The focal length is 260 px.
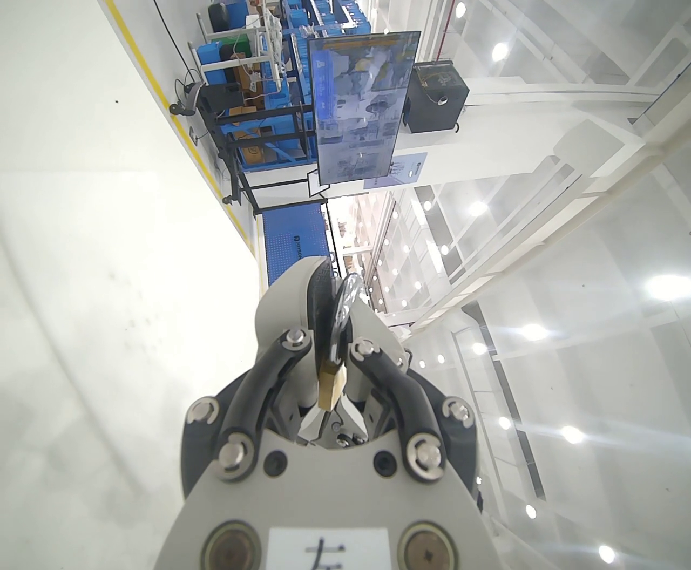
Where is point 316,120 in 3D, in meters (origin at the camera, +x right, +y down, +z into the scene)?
(-0.170, -1.444, 2.236)

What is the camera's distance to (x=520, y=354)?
13.379 feet

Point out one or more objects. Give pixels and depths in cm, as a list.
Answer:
- large wall screen (358, 107): 221.7 cm
- padlock (329, 386): 11.4 cm
- black box (435, 98): 274.4 cm
- blue panel (295, 243): 367.9 cm
- white table (81, 323): 19.6 cm

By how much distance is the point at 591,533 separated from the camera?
115.94 inches

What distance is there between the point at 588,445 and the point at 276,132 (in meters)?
5.411

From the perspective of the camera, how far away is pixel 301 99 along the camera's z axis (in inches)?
110.99

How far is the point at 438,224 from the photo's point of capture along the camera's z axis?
5.384 meters

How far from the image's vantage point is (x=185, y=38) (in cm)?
208.3

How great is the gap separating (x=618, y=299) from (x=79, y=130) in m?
4.444

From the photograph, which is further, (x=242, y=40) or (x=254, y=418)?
(x=242, y=40)

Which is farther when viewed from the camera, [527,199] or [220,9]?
[527,199]

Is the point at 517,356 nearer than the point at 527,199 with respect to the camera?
No

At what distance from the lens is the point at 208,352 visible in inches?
16.01

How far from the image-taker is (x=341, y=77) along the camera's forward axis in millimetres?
2000

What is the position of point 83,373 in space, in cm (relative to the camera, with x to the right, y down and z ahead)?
(-20.1, 7.1, 19.3)

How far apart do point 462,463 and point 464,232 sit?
17.770 feet

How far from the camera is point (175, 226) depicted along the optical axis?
35.1 cm

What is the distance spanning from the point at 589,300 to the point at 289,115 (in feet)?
13.680
